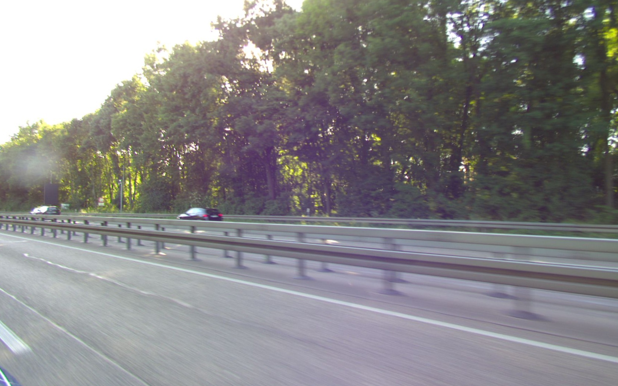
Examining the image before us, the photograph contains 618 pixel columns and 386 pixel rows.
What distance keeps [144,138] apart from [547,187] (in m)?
42.2

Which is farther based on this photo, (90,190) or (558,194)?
(90,190)

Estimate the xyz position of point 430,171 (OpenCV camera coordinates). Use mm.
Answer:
(8144, -1378, 25091)

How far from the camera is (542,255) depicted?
20.6 feet

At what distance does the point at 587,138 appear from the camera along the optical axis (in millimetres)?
21452

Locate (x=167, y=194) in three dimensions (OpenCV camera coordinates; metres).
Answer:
(-17.71, 0.19, 45.67)

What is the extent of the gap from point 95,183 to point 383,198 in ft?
188

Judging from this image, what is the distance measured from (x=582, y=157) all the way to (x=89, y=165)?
69702 mm

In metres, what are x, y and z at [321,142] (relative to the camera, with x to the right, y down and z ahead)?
(1.07, -4.21, 31.76)

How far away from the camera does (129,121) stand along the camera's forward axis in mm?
47288

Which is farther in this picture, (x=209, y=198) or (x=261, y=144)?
(x=209, y=198)

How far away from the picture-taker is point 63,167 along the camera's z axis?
7178cm

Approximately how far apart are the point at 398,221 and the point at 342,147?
6678 mm

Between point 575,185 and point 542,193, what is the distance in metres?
1.63

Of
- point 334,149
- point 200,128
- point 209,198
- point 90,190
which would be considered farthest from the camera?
point 90,190

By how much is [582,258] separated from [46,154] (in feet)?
264

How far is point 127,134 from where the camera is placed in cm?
4436

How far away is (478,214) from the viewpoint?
22.3 meters

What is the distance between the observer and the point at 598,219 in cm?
1801

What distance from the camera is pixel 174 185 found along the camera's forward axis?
45.7m

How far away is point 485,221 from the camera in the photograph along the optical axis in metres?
20.3

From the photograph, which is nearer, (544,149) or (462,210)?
(544,149)

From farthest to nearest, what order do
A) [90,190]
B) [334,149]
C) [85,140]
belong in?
1. [90,190]
2. [85,140]
3. [334,149]
